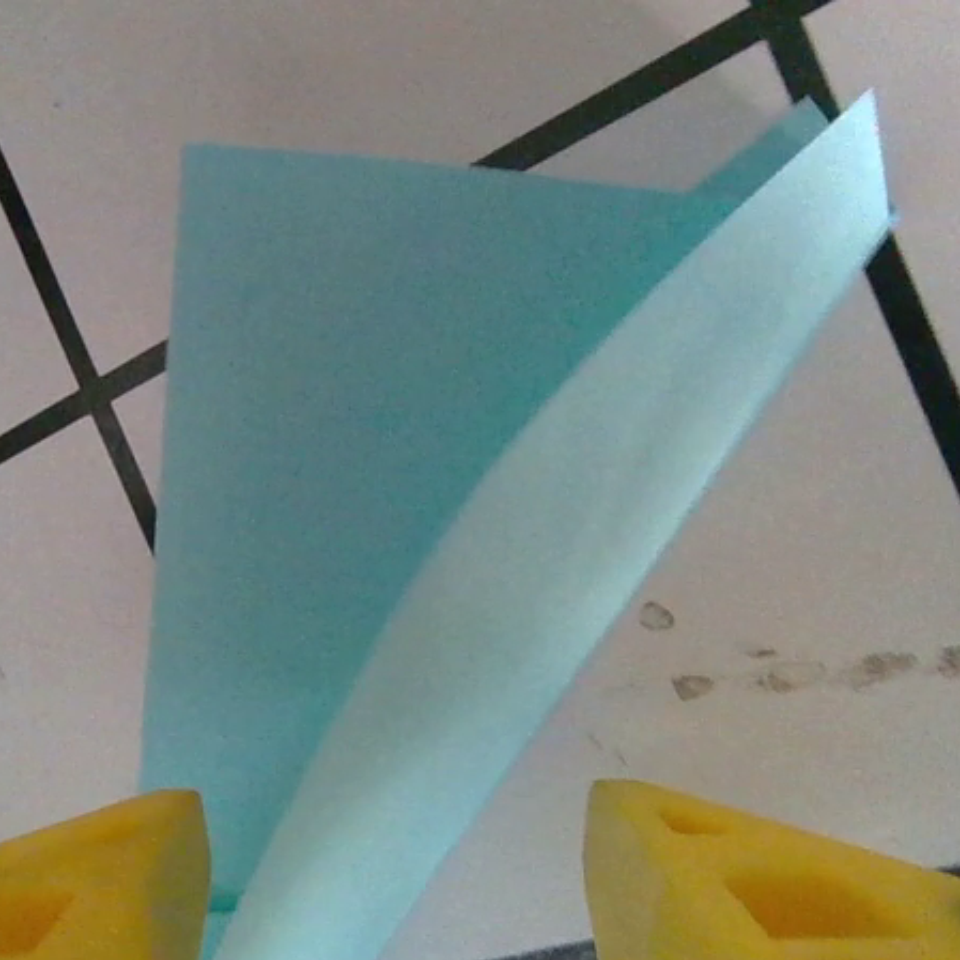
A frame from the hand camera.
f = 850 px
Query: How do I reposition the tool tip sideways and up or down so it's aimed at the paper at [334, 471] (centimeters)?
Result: Translate 0.8 cm to the left and 2.7 cm up.
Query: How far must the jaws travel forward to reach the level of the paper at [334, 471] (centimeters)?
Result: 3.8 cm along the approach axis.
